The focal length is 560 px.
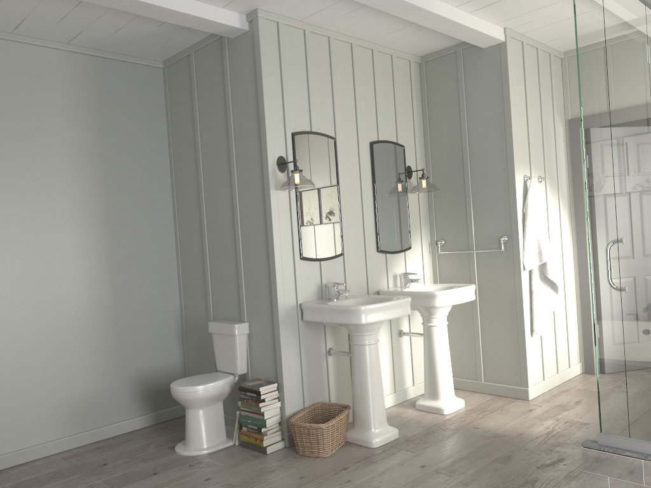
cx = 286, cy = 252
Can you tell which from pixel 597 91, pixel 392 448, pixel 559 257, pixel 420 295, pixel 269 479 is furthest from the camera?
pixel 559 257

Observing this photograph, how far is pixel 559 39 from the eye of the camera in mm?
4512

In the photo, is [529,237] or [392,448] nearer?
[392,448]

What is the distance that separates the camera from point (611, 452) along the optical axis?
6.72ft

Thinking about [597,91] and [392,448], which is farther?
[392,448]

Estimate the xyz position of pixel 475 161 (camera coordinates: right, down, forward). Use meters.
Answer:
(1.49, -0.72, 4.41)

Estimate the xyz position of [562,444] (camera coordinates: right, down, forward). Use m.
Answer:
(1.63, 1.13, 3.32)

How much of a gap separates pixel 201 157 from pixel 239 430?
1928 millimetres

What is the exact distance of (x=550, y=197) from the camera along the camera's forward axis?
461 cm

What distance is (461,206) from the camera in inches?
178

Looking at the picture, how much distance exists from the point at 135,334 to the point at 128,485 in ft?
4.12

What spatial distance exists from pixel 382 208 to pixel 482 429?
1707mm

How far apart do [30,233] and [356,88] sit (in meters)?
2.49

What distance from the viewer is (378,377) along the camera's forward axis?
3572 mm

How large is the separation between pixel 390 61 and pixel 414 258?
1.58m

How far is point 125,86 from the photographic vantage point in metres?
4.19

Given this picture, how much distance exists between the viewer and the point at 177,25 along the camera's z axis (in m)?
3.70

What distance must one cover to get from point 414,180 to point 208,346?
2.13 metres

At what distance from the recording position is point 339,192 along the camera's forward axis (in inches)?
157

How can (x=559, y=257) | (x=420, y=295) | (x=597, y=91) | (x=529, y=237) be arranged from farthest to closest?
(x=559, y=257), (x=529, y=237), (x=420, y=295), (x=597, y=91)

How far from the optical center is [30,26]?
11.7 ft

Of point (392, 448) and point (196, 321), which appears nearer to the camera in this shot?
point (392, 448)

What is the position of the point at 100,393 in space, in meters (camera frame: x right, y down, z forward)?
(-1.31, 0.99, 3.97)
